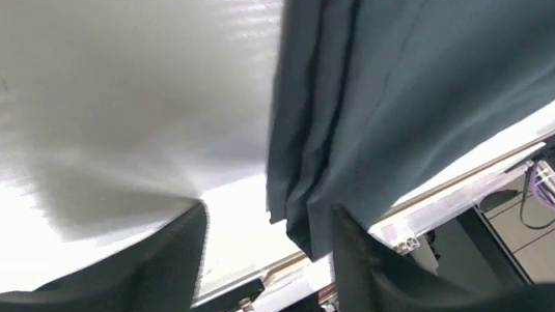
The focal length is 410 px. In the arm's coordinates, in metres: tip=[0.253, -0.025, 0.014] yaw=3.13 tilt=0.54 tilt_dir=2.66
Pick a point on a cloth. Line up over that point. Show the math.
Cloth: at (437, 26)
Where the gripper would land: (252, 185)
Error right in the picture ≈ 0.058 m
Error up in the picture ≈ 0.057 m
Picture right, in the arm's axes = (cos(yaw), sin(yaw)) = (cos(3.13), sin(3.13)) = (-1.000, 0.012)
Picture up, in the arm's axes = (-sin(yaw), cos(yaw)) = (-0.012, -1.000)
Move = error right × picture right + error up × picture up = 0.058 × (-1.000, 0.012) + 0.057 × (-0.012, -1.000) = (-0.059, -0.056) m
Goal = tip + move = (0.253, -0.025) + (-0.059, -0.056) = (0.194, -0.081) m
Distance to move = √((-0.059)² + (-0.056)²) = 0.081 m
Already lined up (within 0.02 m)? 0.081 ≥ 0.02, so no
